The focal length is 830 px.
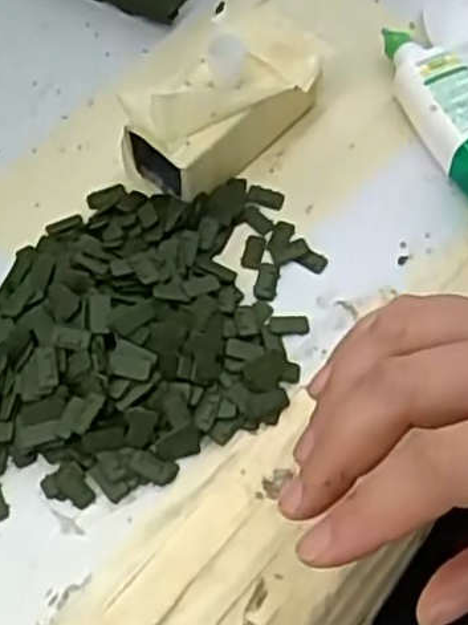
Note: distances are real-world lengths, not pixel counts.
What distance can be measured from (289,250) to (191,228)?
0.037m

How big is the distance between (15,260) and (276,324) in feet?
0.329

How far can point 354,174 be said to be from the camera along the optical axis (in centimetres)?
33.0

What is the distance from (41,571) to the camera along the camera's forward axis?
0.845 ft

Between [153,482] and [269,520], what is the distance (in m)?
0.039

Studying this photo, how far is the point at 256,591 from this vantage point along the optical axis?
25.2 cm

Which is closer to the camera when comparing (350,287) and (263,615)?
(263,615)

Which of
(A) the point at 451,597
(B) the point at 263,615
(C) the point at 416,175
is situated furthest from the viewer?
(C) the point at 416,175

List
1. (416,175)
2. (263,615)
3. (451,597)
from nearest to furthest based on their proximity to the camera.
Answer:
(451,597)
(263,615)
(416,175)

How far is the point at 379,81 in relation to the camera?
0.351m

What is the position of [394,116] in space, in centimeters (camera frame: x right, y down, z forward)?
(6.5, -8.0, 33.9)

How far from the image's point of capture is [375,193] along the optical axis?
1.065 ft

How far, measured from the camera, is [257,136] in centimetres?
31.4

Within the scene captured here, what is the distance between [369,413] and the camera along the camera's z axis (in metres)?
0.211

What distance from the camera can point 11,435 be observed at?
0.888 feet

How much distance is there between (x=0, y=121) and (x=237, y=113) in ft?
0.350

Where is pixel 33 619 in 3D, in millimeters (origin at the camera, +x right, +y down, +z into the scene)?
(-60, 92, 251)

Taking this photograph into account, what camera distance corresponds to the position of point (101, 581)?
0.255m

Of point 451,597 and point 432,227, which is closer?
point 451,597

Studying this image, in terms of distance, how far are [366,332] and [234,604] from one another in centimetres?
9.1

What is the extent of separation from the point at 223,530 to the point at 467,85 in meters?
0.187

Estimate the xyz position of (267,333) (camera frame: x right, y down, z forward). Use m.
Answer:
(0.012, 0.007, 0.291)

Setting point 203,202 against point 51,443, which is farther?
point 203,202
